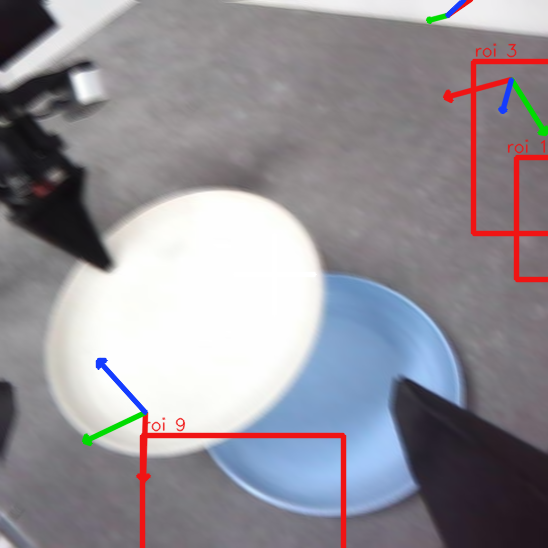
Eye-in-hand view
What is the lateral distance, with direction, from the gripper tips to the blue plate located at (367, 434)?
Estimate: 119 millimeters right.
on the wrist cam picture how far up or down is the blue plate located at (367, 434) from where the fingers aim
175 millimeters down relative to the gripper axis.
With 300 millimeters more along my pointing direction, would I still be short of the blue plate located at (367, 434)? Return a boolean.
false
